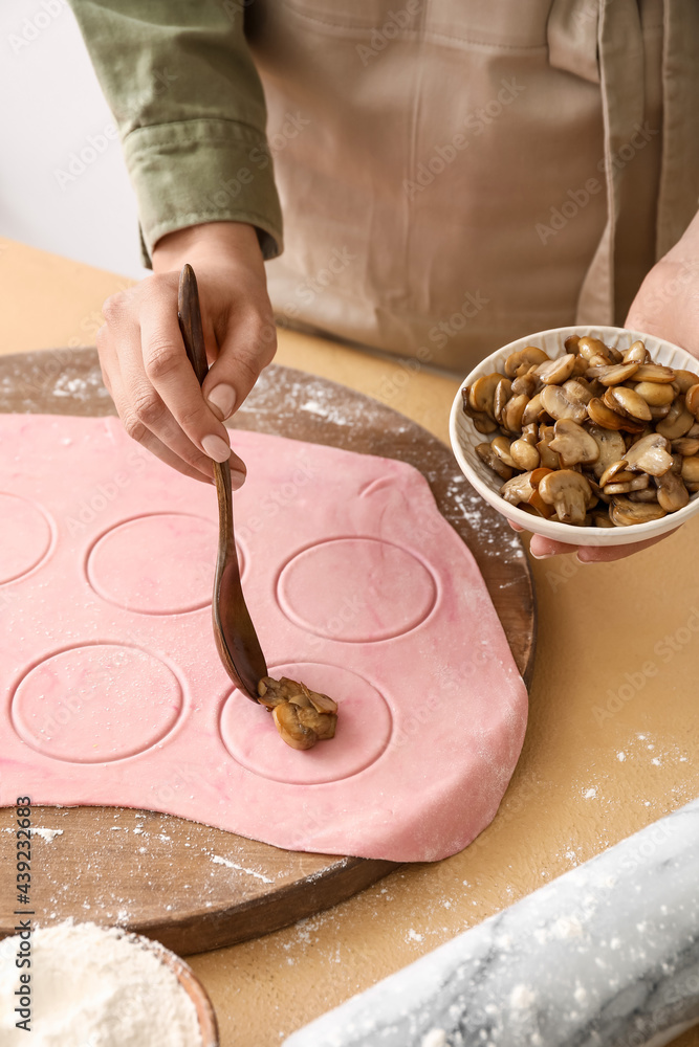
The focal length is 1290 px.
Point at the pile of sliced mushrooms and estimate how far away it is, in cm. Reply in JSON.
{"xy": [299, 711], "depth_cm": 50.7}
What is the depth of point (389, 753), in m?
0.509
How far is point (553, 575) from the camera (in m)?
0.606
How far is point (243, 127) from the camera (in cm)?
61.7
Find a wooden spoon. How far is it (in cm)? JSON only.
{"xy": [227, 566], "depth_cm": 52.9}
